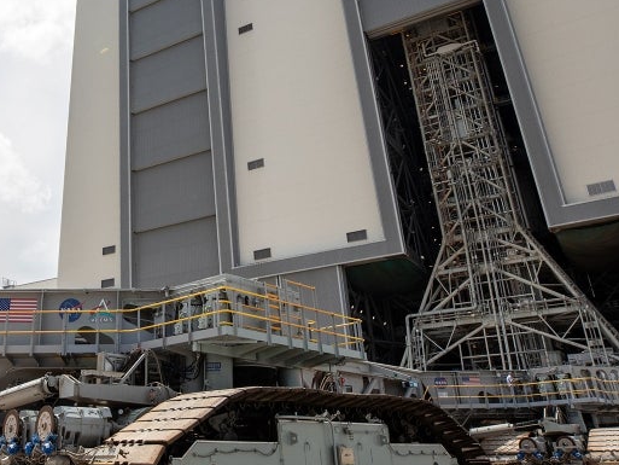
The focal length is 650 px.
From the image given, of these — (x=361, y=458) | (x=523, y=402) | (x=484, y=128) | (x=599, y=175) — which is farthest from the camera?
(x=484, y=128)

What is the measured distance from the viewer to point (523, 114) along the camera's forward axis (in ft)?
102

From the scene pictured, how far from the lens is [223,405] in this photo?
888 cm

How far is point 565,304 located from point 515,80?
33.7 ft

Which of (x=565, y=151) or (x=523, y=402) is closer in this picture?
(x=523, y=402)

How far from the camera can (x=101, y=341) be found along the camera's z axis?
43.9 ft

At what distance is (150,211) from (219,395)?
1135 inches

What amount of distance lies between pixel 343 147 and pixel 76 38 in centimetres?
2226

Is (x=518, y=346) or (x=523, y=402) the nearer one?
(x=523, y=402)

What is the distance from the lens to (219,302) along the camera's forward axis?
478 inches

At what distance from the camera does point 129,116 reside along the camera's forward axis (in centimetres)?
3879

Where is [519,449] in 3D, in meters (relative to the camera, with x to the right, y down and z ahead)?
(5.12, 5.59, 18.95)

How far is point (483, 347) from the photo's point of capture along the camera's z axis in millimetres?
35436

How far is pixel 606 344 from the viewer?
33431mm

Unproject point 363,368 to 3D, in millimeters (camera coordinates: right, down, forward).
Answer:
(1206, 3486, 17733)

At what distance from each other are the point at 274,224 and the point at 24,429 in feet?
80.6

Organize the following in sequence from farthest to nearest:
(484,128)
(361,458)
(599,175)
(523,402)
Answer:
(484,128)
(599,175)
(523,402)
(361,458)

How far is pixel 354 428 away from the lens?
11075mm

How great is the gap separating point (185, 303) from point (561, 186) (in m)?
21.5

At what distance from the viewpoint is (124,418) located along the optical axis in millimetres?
10696

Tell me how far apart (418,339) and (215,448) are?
86.0 ft

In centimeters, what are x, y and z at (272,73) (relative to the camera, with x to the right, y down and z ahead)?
(-224, -878, 3616)

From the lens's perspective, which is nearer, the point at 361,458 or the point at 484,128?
the point at 361,458
